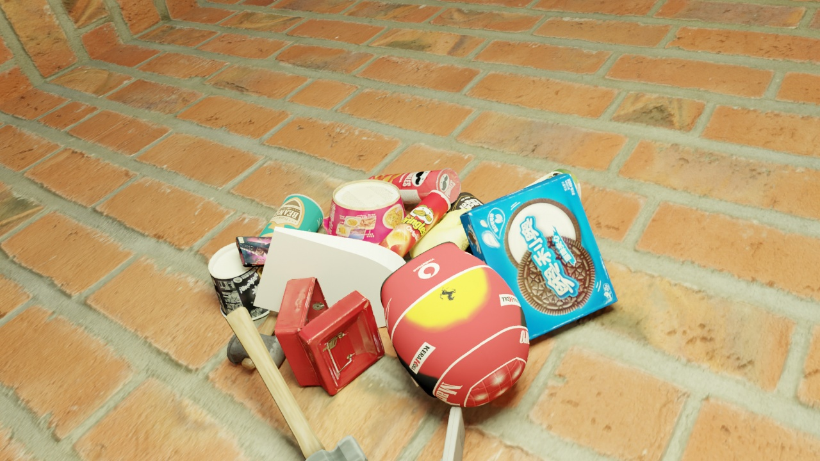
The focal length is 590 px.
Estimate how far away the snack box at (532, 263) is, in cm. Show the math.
Edges: (513, 192), (567, 324)
Actual span across the line of sight ≈ 24.1 cm
Span in pixels = √((567 - 513)² + (324 - 192)²) = 143 px
Distance = focal length · actual span / span in pixels = 590 · 24.1 / 143 = 99.4 cm
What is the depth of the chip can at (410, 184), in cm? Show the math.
Edges: (369, 179), (454, 170)
Actual span across the line of sight ≈ 18.3 cm
Span in pixels = √((454 - 369)² + (179 - 170)²) = 85 px
Distance = focal length · actual span / span in pixels = 590 · 18.3 / 85 = 127.0 cm
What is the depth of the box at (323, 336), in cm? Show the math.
Edges: (315, 277), (315, 386)
Actual span across the line of sight ≈ 18.3 cm
Span in pixels = 386 - 277 = 109 px
Distance = focal length · actual span / span in pixels = 590 · 18.3 / 109 = 99.1 cm
